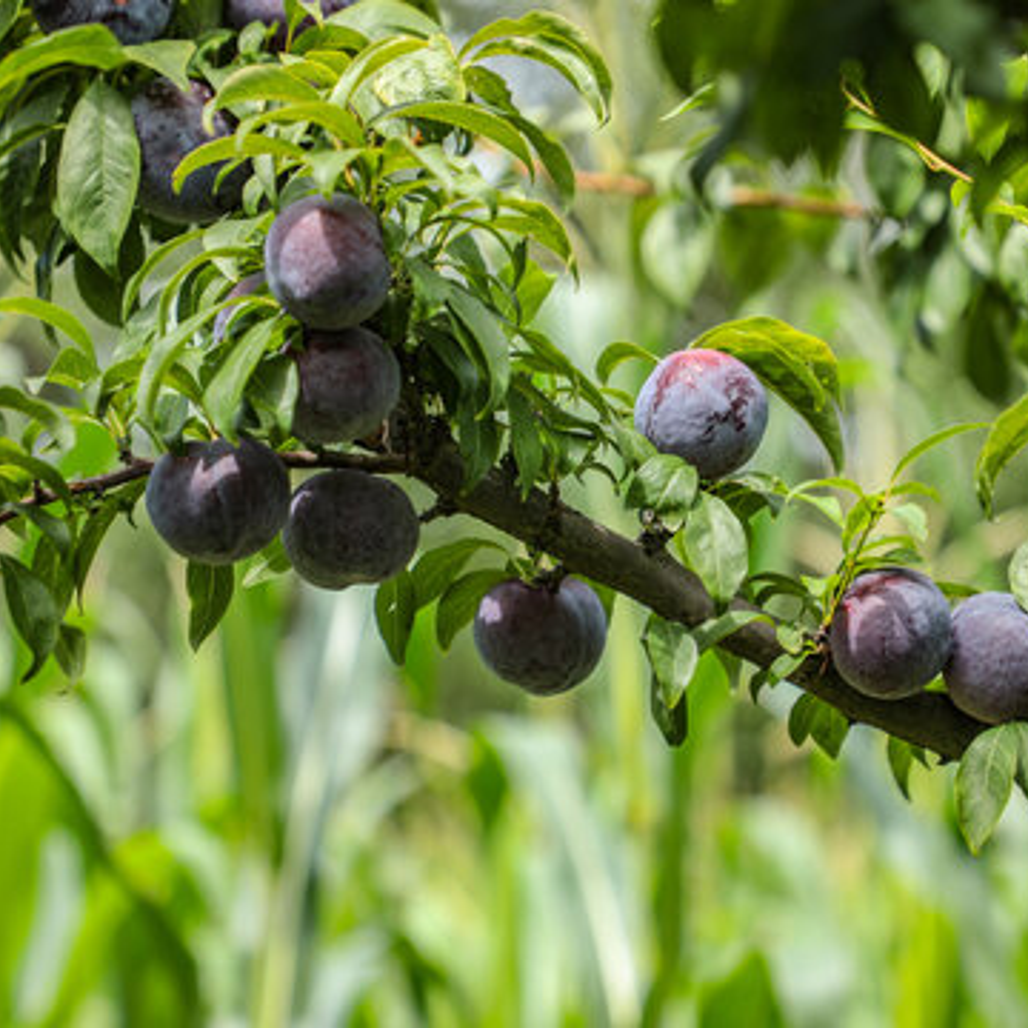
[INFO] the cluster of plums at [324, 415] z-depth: 804 millimeters
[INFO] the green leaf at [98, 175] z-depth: 870 millimeters
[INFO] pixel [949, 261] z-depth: 1299 millimeters
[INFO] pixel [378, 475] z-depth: 879 millimeters
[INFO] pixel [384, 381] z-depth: 811 millimeters
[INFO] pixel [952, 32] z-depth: 564 millimeters
